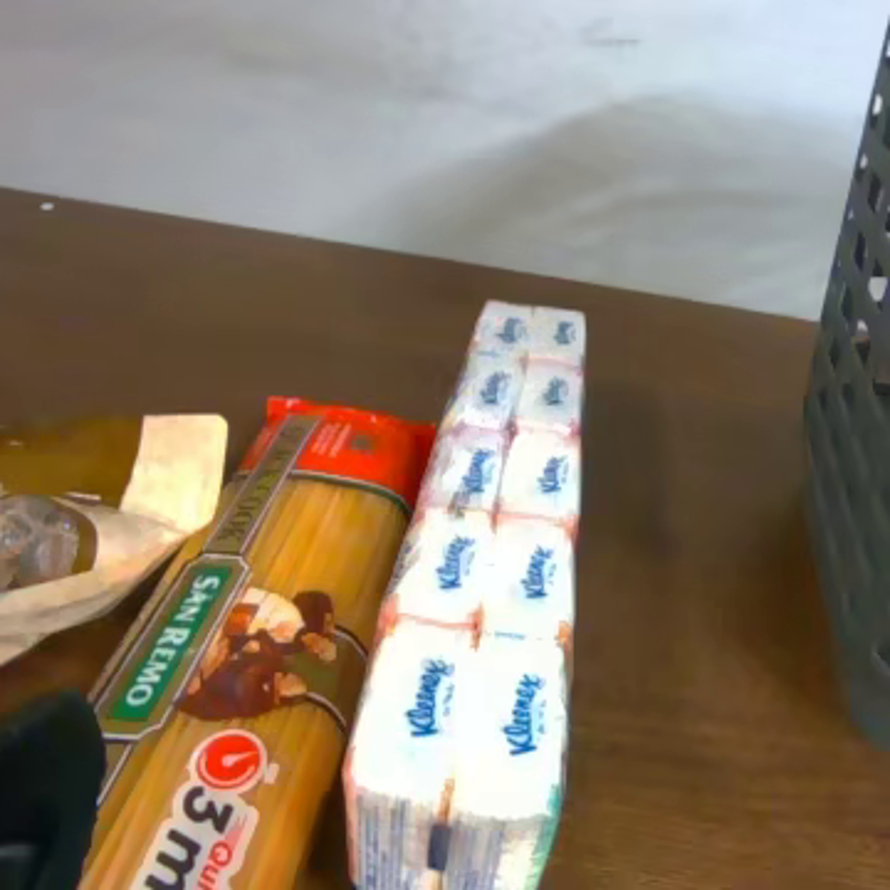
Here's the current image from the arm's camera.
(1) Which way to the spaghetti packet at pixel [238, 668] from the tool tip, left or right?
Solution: left
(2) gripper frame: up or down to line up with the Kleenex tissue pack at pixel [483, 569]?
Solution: down
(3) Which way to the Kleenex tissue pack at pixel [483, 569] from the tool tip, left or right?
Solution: left
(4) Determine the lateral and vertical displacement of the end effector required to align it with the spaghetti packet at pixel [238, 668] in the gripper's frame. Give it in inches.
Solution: left by 3.7 inches, down by 4.0 inches
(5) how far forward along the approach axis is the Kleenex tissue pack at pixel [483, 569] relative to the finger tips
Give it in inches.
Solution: 5.4 inches
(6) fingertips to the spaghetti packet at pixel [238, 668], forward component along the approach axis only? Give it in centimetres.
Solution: 12.6 centimetres
